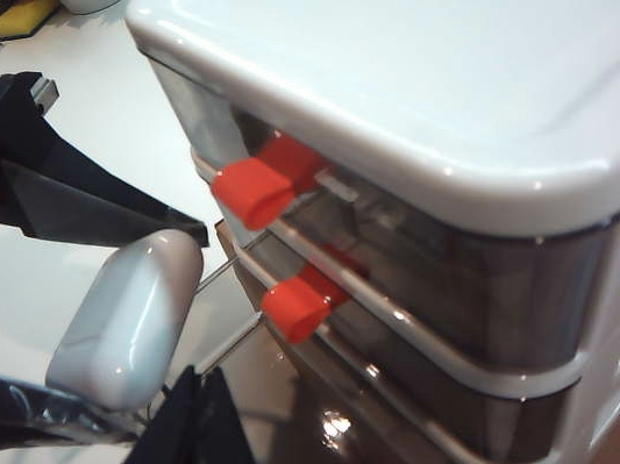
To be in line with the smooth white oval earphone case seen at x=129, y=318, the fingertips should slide 2.7 centimetres to the left.
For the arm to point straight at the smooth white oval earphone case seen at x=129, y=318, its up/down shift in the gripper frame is 3.0 centimetres down.
